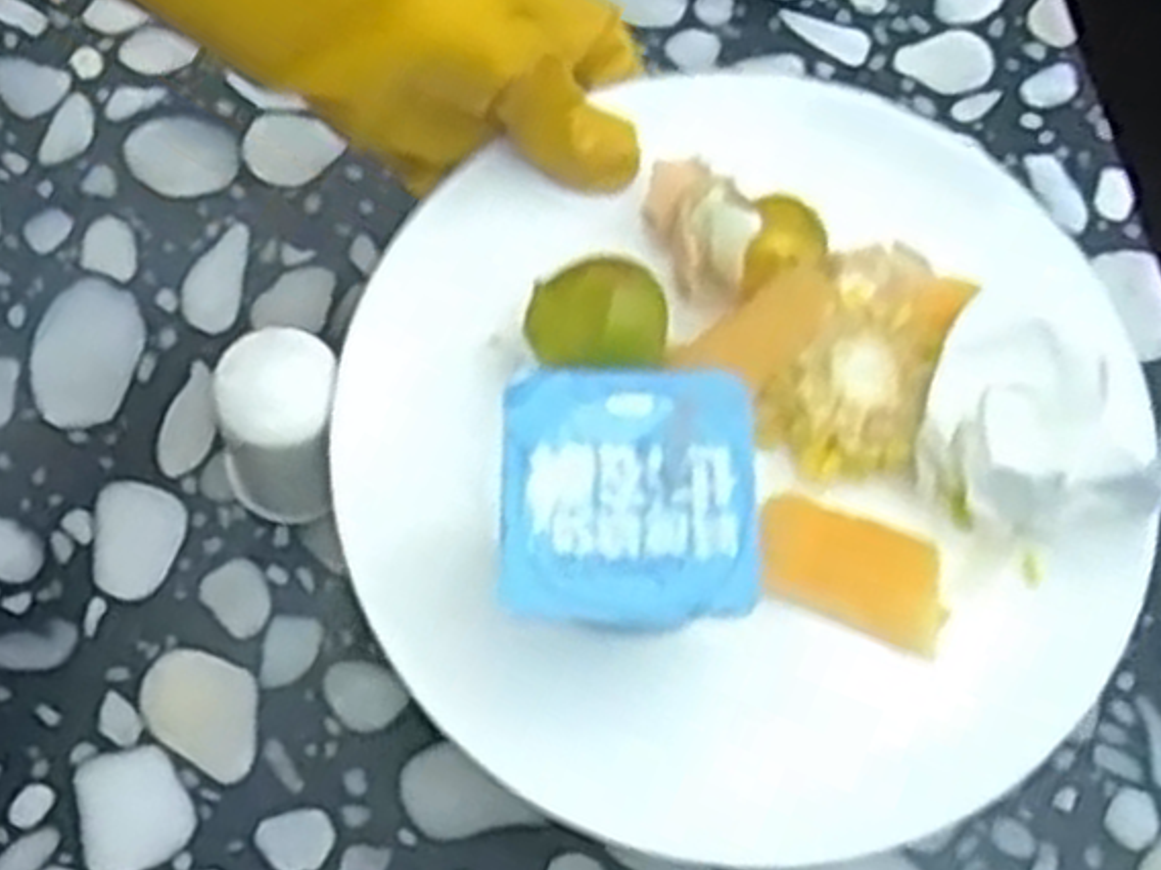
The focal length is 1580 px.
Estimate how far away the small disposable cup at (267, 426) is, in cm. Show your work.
Edges: (276, 327), (267, 520)
Real span ≈ 6.1 cm
Apparent span = sqrt((276 - 267)^2 + (520 - 327)^2) = 193 px
Distance = focal length * real span / apparent span = 1580 * 6.1 / 193 = 49.9 cm
